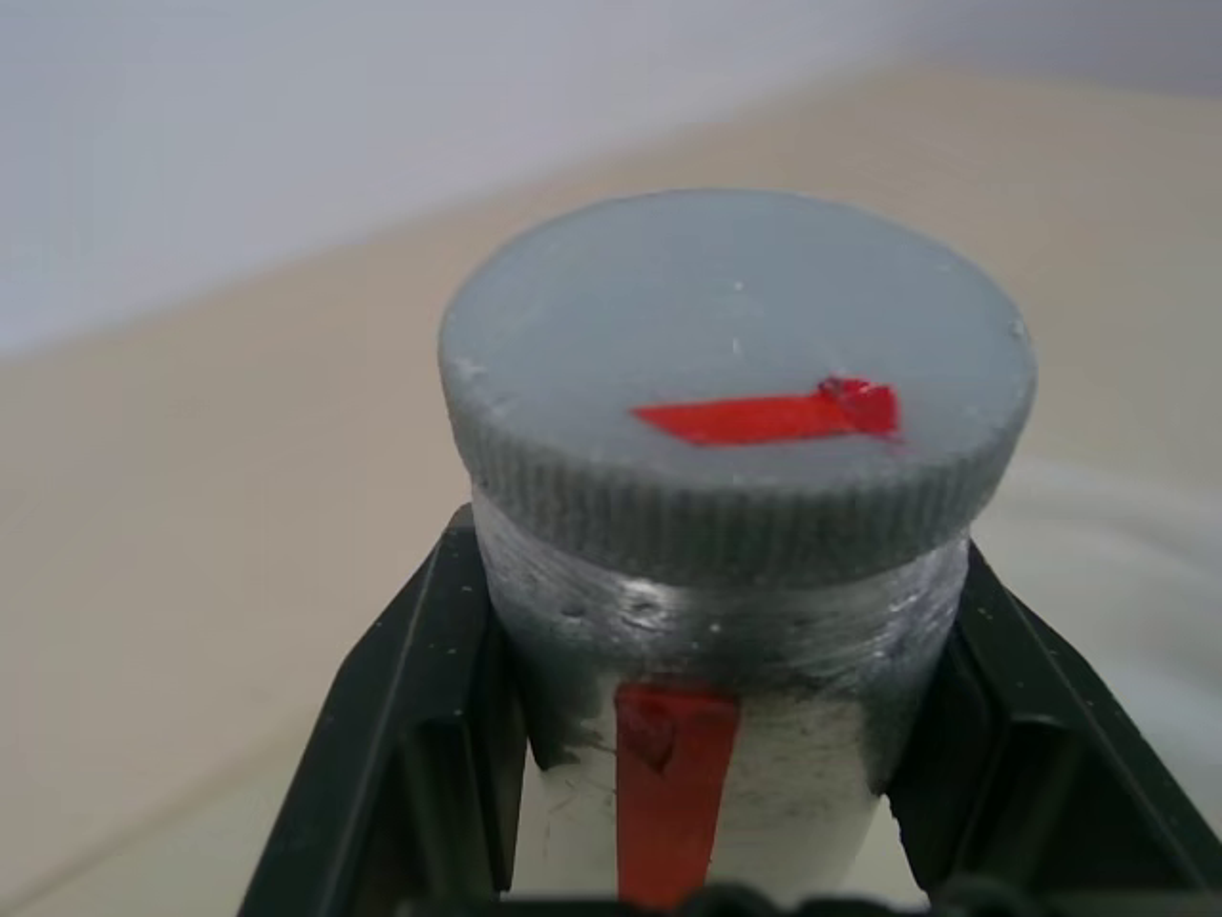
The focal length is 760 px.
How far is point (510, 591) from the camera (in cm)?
6.3
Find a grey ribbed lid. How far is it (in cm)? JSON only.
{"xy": [676, 297], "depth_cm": 6.2}
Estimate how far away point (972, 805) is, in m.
0.064
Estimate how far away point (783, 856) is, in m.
0.073
